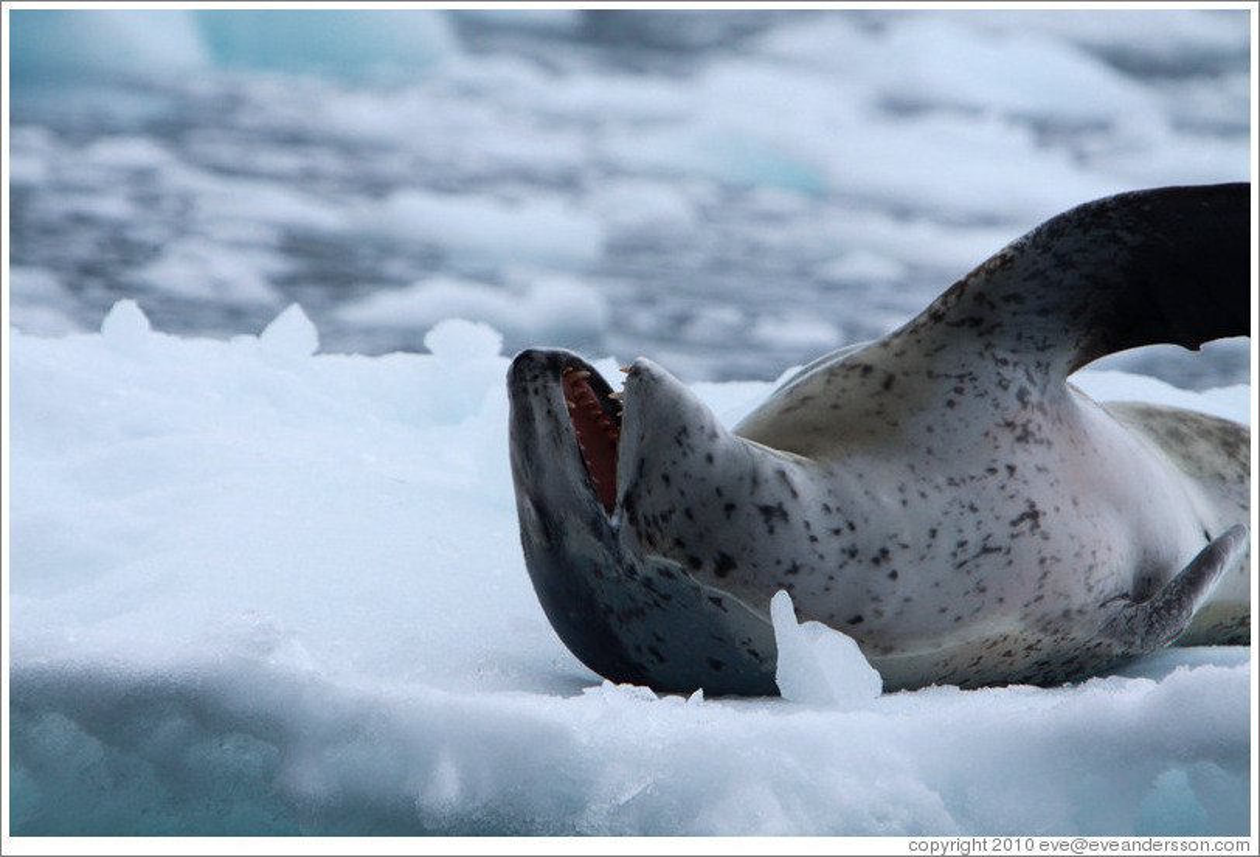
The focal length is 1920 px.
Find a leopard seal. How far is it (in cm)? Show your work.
Location: (917, 482)
Edge pixels: (533, 569), (1240, 426)
Size in pixels = sqrt((1240 - 533)**2 + (569 - 426)**2) = 721 px
True size ~ 135.0 cm
Depth = focal length * true size / size in pixels = 1920 * 135.0 / 721 = 359.5 cm
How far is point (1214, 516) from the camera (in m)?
4.18
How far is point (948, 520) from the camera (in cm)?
352.3
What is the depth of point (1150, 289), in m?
3.61
